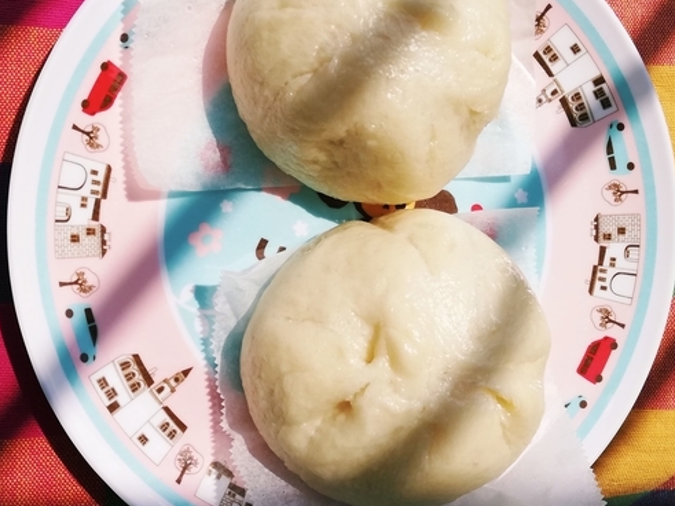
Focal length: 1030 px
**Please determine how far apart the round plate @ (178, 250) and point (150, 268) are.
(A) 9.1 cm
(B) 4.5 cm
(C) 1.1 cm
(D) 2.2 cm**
C

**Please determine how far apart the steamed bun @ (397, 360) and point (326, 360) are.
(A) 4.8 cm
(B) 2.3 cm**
B

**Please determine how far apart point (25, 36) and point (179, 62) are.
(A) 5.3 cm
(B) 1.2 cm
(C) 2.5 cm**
A

